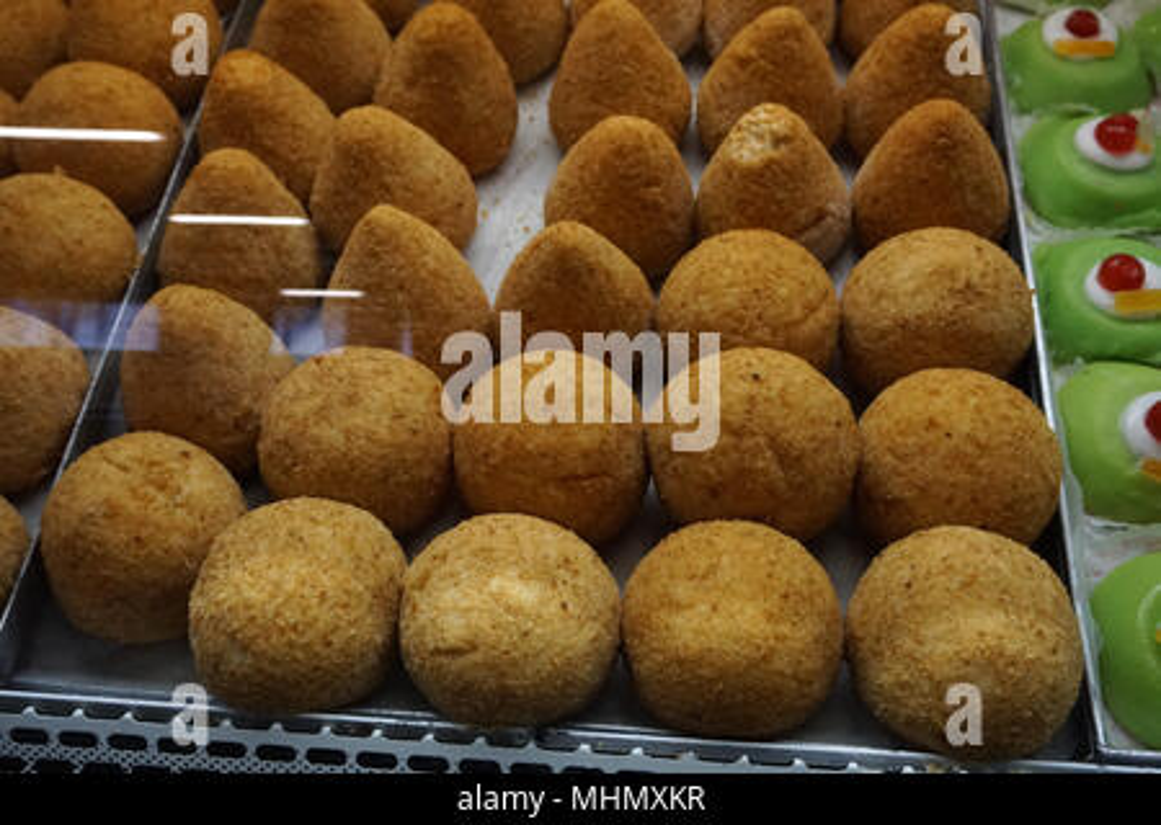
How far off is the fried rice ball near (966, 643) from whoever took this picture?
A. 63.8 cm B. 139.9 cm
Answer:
A.
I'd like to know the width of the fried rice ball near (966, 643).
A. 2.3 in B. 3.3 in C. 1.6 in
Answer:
B.
